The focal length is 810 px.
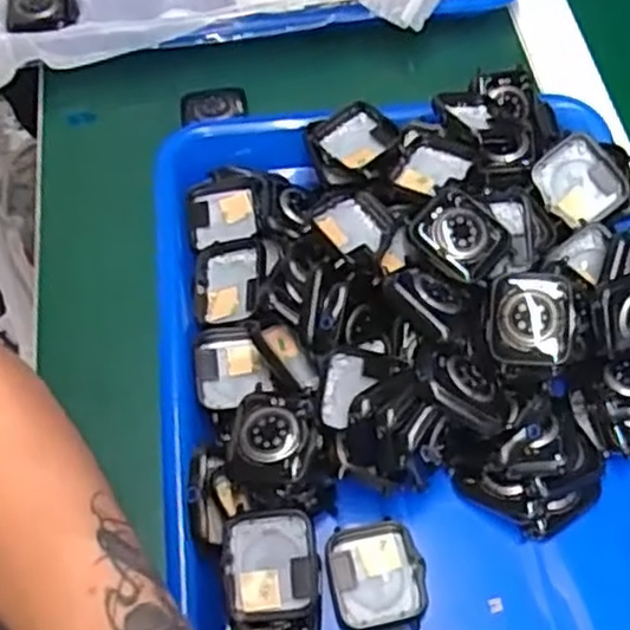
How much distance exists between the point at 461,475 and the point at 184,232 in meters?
0.188

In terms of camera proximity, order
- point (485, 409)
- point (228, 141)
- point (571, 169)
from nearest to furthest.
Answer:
point (485, 409) < point (571, 169) < point (228, 141)

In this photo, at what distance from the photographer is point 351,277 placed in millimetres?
372

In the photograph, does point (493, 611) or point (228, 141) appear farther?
point (228, 141)

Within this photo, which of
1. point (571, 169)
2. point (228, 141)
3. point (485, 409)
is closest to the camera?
point (485, 409)

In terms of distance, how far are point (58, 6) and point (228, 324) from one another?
230 millimetres

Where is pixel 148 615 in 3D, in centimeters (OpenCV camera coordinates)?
(-5.3, 9.6, 26.4)

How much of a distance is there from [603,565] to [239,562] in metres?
0.160

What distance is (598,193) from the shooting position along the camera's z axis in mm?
397

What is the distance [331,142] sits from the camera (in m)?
0.428

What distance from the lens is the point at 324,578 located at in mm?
345

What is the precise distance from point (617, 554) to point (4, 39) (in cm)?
41.5

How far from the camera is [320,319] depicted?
0.368 meters

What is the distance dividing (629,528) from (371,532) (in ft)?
0.389

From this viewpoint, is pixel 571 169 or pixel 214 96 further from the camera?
pixel 214 96

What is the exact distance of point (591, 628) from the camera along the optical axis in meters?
0.338

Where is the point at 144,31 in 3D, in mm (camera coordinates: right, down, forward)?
(-95, -160, 469)

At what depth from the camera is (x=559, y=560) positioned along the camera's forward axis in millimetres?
354

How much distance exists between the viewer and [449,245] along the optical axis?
369mm

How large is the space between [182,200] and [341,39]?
16.5 centimetres

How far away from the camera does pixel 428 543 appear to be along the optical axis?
1.166 ft

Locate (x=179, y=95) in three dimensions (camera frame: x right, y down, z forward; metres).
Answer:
(-0.080, -0.131, 0.494)

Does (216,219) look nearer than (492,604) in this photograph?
No
